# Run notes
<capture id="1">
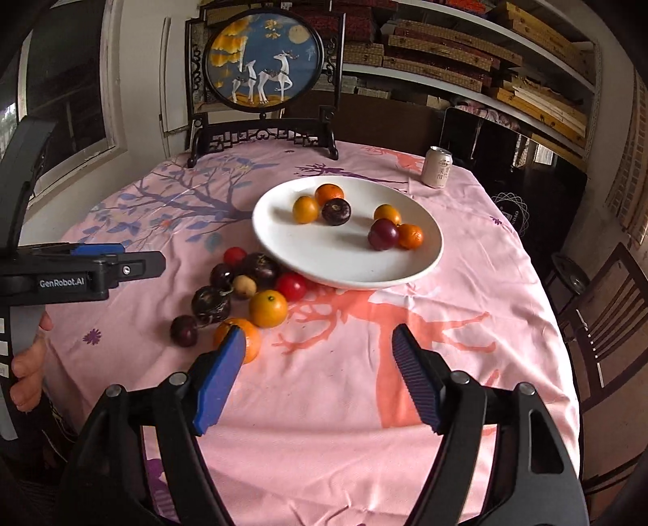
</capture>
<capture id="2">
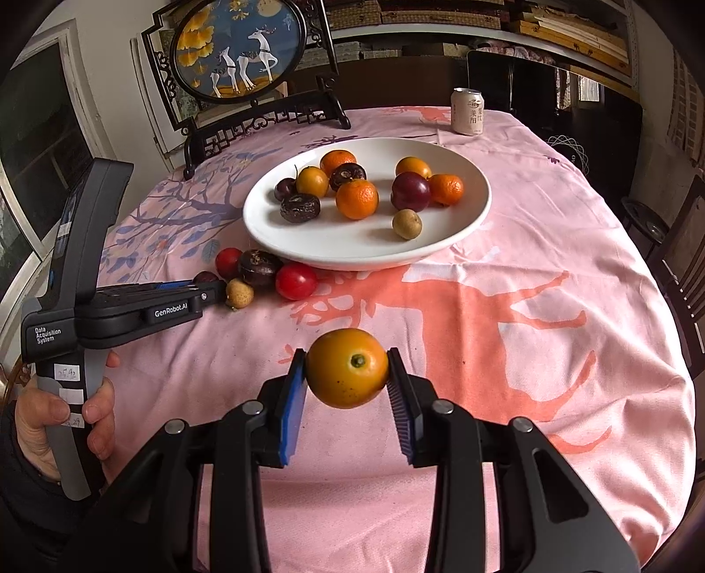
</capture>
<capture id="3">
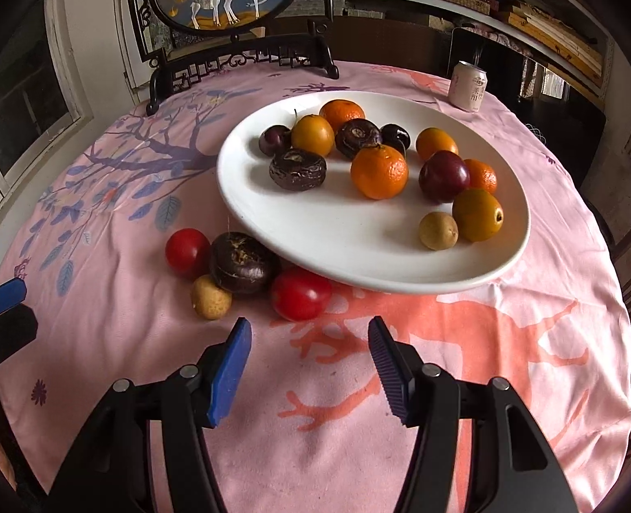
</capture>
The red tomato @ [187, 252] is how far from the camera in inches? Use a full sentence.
In this image, the depth of the red tomato @ [187, 252] is roughly 5.3 inches.
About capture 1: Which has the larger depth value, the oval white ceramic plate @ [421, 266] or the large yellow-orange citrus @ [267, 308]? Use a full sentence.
Of the oval white ceramic plate @ [421, 266] and the large yellow-orange citrus @ [267, 308], the one with the larger depth is the oval white ceramic plate.
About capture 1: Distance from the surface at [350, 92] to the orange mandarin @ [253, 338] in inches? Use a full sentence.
The real-world distance between the orange mandarin @ [253, 338] and the surface at [350, 92] is approximately 54.2 inches.
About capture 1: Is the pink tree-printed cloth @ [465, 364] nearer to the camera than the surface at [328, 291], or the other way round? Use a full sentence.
Looking at the surface at [328, 291] and the pink tree-printed cloth @ [465, 364], the camera sits closer to the pink tree-printed cloth @ [465, 364].
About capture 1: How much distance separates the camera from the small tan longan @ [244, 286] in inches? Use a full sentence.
In camera coordinates, the small tan longan @ [244, 286] has a depth of 9.5 inches.
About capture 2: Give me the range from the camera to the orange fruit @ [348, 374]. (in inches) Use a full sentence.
The orange fruit @ [348, 374] has a depth from the camera of 3.9 inches.
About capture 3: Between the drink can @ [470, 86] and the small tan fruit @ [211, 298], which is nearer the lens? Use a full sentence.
Of the small tan fruit @ [211, 298] and the drink can @ [470, 86], nearest the camera position is the small tan fruit.
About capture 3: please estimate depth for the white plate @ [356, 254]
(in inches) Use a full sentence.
The range from the camera to the white plate @ [356, 254] is 5.9 inches.
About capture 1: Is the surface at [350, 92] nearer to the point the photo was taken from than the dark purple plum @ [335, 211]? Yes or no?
no
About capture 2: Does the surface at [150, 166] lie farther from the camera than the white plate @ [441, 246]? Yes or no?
yes
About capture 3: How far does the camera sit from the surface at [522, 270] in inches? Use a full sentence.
The surface at [522, 270] has a depth from the camera of 5.7 inches.
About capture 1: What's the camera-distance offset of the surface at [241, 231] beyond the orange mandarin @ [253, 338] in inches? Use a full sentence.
Along the viewing axis, the surface at [241, 231] lies beyond the orange mandarin @ [253, 338] by 5.6 inches.
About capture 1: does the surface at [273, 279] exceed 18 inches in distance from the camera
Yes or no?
no
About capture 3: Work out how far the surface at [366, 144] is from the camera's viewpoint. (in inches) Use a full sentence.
The surface at [366, 144] is at a depth of 7.5 inches.
